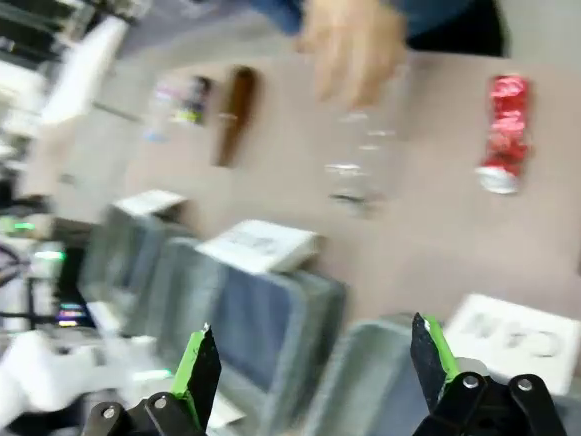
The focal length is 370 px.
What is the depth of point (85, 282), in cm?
77.6
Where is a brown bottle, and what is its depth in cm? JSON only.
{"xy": [235, 115], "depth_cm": 61.9}
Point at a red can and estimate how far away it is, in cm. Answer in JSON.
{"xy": [500, 170], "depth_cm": 33.2}
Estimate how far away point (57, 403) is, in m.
0.613
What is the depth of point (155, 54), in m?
2.800
